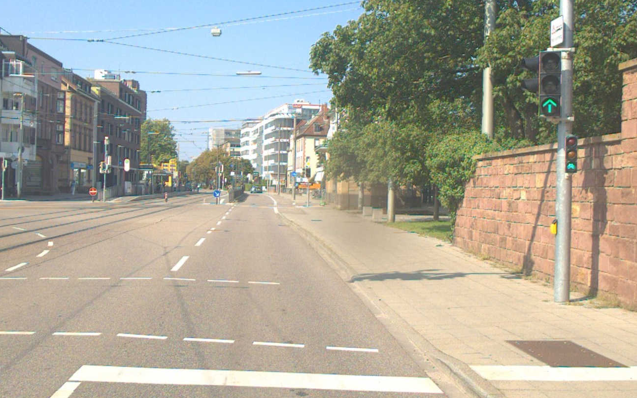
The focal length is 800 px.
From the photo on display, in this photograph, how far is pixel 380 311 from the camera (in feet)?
34.1

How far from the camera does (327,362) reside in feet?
23.3

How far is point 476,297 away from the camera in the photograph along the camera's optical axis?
37.0ft

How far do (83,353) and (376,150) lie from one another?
96.9 ft

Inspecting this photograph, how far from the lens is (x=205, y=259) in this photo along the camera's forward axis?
16.1 m

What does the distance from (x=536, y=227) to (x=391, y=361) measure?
23.7 feet

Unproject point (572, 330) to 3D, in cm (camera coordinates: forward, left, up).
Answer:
(856, -265, -131)

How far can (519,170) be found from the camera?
48.3ft

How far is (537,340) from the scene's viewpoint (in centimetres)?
792

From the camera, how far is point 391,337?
8.39m

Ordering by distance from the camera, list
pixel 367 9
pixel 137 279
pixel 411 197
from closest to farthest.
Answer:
pixel 137 279 → pixel 367 9 → pixel 411 197

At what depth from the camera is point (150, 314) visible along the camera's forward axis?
29.6ft

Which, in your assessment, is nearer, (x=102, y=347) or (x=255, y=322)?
(x=102, y=347)

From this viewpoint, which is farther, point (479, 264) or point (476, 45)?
point (476, 45)

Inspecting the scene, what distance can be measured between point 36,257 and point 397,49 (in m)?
11.0

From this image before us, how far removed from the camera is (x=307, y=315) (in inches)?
379

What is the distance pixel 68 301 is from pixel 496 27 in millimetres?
13961

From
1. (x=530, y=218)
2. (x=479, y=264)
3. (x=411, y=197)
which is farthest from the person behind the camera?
(x=411, y=197)

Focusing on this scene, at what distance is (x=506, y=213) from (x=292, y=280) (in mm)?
4594

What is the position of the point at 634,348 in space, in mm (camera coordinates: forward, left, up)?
(7564, -2902, -1309)

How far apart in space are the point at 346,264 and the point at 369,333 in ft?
22.2

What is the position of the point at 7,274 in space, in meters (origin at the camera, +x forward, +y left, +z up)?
(13.13, 5.23, -1.21)

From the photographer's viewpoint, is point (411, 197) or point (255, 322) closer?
point (255, 322)
